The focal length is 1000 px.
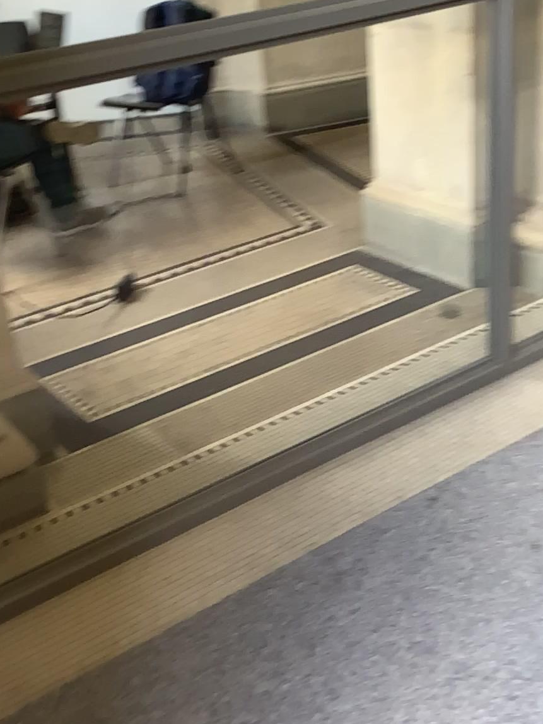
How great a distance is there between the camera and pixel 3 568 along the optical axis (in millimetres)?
2410

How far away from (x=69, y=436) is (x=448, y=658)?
1394 millimetres

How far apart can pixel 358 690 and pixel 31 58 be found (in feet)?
4.50

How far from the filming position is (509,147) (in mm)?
2768

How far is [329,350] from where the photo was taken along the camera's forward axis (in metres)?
3.30

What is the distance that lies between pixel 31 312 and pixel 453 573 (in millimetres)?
2092

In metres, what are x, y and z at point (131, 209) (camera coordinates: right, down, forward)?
(-0.68, -0.75, 4.87)

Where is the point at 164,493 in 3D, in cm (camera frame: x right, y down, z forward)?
(-27, 33, 258)

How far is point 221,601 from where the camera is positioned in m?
2.25

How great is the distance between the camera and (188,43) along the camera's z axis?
2.06 m

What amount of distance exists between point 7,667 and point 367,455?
1.06m

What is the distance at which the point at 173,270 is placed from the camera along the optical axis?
4.07m

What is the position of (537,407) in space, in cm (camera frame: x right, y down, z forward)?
(75, 13, 284)

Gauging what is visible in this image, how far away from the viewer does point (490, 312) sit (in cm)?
295

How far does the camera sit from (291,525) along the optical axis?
8.12 ft

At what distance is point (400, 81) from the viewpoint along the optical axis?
365cm
